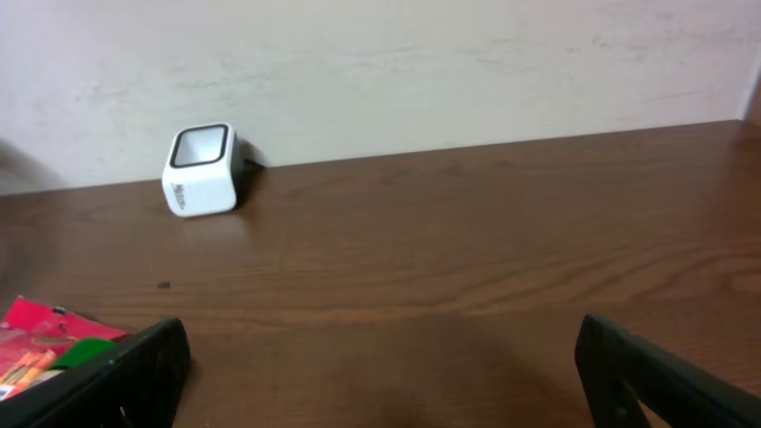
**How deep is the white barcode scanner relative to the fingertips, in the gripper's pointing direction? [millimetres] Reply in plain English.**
The axial distance from the jaws to the white barcode scanner is 382 millimetres.

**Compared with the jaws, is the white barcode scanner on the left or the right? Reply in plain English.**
To bring the tool in line with the white barcode scanner, nudge it left.

